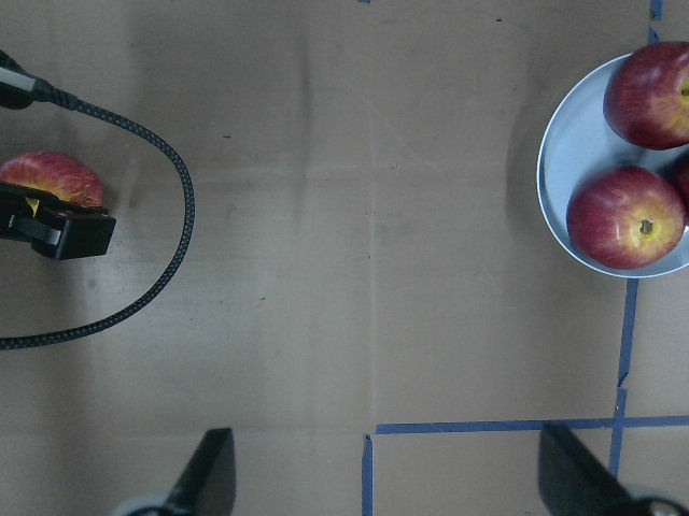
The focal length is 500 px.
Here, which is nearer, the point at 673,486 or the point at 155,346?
the point at 155,346

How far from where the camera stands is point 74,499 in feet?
1.570

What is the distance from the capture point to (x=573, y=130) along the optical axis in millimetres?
414

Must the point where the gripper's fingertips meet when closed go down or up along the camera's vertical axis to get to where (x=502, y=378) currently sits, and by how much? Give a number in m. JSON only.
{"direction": "down", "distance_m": 0.053}

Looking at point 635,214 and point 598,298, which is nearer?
point 635,214

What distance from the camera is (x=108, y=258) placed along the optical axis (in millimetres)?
435

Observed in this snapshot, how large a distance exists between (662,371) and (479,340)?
17.7cm

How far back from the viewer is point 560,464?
130 mm

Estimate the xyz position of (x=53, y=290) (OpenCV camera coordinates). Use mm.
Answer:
(-258, 27, 439)

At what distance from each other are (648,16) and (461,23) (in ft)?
0.502

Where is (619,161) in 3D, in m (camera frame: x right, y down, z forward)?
(0.228, -0.082, 0.416)

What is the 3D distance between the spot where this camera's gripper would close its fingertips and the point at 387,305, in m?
0.289

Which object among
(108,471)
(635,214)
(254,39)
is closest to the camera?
(635,214)

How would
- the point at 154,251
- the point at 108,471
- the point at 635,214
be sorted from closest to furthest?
the point at 635,214 < the point at 154,251 < the point at 108,471

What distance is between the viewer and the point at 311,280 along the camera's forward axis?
17.42 inches

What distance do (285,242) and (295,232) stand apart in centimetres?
1.2

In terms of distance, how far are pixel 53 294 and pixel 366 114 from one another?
315mm

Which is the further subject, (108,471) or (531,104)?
(108,471)

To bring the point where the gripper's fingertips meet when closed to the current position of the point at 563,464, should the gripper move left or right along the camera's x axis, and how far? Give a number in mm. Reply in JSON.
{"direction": "right", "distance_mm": 44}

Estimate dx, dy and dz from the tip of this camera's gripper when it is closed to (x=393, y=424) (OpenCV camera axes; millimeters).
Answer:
(32, 97, 310)

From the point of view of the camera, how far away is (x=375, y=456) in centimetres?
47.7

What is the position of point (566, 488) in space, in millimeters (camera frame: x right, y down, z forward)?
(56, 58, 127)

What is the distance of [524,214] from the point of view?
43.4cm

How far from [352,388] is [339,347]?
0.042 metres

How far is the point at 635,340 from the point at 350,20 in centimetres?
37.9

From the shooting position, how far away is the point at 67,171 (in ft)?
1.209

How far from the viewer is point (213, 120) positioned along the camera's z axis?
414mm
